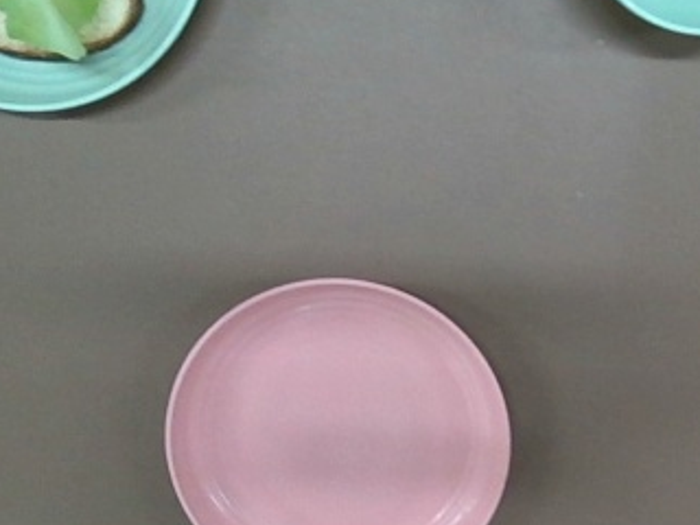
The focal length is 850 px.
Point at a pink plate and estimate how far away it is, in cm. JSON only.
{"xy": [337, 427], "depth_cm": 51.1}
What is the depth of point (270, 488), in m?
0.52
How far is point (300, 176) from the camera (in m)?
0.47
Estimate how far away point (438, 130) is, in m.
0.47
